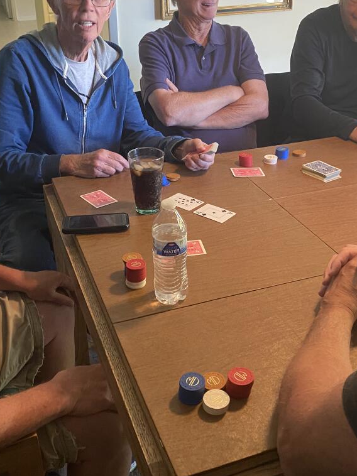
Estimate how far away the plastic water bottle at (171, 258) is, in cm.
112.1
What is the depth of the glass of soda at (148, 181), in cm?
143.7
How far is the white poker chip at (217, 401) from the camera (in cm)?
84.4
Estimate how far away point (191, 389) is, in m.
0.855
